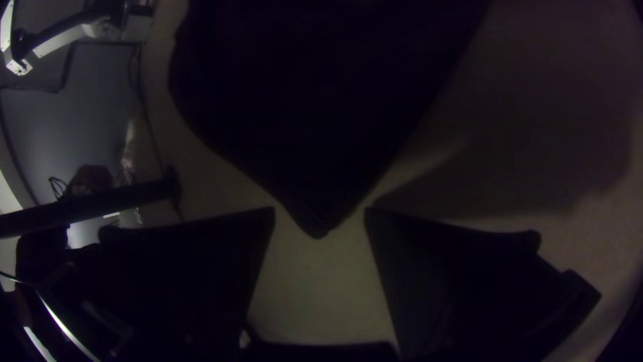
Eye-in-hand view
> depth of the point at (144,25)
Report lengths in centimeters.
Approximately 28.7cm.
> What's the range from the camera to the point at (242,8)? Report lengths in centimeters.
Approximately 14.8cm.
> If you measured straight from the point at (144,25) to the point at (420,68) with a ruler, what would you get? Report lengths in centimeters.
Approximately 47.6cm.
